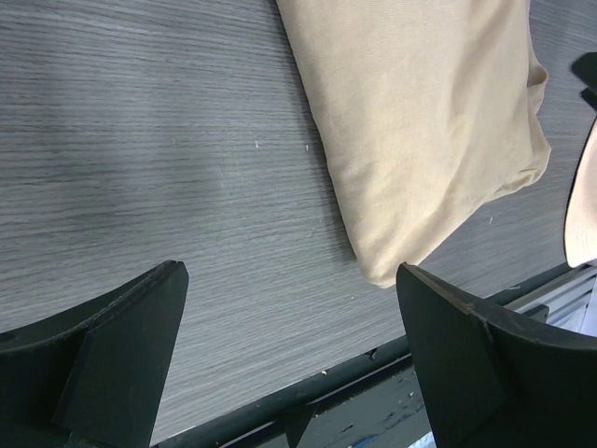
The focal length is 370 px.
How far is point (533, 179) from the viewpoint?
32.4 centimetres

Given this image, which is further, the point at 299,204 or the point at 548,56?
the point at 548,56

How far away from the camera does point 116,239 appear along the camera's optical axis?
174mm

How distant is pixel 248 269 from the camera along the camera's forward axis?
22.2 cm

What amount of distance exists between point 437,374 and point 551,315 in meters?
0.58

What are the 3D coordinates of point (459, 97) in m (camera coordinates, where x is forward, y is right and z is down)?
(0.246, 0.108, -0.087)

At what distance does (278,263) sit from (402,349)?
0.688ft

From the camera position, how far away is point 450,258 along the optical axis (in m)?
0.35

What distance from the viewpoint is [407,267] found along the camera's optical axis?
137 mm

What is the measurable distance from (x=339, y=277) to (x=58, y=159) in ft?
0.61

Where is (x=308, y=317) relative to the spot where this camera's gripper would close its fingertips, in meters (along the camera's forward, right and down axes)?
(0.112, 0.010, 0.047)

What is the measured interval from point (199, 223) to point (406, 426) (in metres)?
0.32

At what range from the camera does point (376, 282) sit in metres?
0.26

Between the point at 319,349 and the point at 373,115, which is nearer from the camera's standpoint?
the point at 373,115

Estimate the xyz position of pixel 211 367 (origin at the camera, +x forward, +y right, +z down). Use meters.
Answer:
(0.225, -0.054, 0.087)

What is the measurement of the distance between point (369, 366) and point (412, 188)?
7.62 inches

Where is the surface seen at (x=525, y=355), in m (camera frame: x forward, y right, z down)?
(0.067, 0.042, 0.024)

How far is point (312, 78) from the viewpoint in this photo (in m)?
0.20

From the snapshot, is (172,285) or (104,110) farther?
(104,110)

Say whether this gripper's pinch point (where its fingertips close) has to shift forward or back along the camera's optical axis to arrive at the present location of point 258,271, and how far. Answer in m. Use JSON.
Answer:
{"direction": "forward", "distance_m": 0.077}

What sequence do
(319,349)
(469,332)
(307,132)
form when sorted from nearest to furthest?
(469,332)
(307,132)
(319,349)

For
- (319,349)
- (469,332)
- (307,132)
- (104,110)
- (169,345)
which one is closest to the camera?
(469,332)

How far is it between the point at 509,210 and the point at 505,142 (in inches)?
5.54

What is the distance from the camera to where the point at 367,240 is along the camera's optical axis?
0.25 m

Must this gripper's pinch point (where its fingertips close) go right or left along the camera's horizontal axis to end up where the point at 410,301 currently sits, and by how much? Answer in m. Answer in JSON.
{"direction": "right", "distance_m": 0.043}

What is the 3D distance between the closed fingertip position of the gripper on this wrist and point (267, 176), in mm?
80

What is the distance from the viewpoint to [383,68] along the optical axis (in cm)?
20.7
